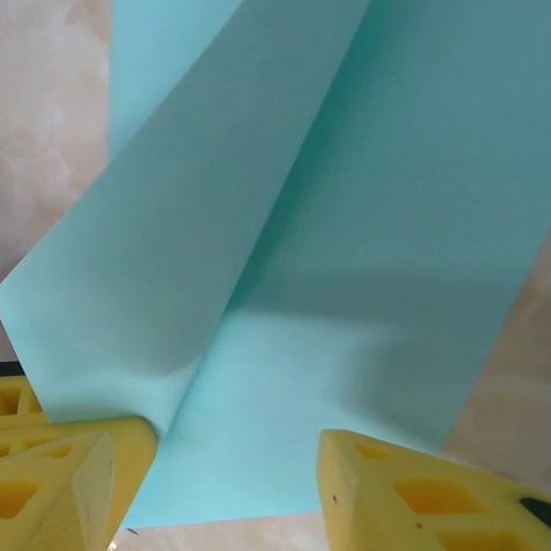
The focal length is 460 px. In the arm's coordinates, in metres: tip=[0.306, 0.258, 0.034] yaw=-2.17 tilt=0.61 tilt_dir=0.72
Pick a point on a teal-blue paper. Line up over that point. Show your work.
Teal-blue paper: at (432, 175)
Spot straight below the gripper: (272, 394)
Error right in the picture ~ 0.030 m
Error up in the picture ~ 0.056 m
Picture right, in the arm's axes = (cos(yaw), sin(yaw)) = (cos(-2.17), sin(-2.17)) = (-0.564, -0.826)
Picture up, in the arm's axes = (-sin(yaw), cos(yaw)) = (0.826, -0.564)
Move = error right * picture right + error up * picture up = 0.030 * (-0.564, -0.826) + 0.056 * (0.826, -0.564) = (0.029, -0.056) m
Goal = tip + move = (0.306, 0.258) + (0.029, -0.056) = (0.335, 0.202) m
Length of the move = sqrt(0.029**2 + (-0.056)**2) = 0.063 m
Already lined up (within 0.02 m)? 0.063 >= 0.02, so no
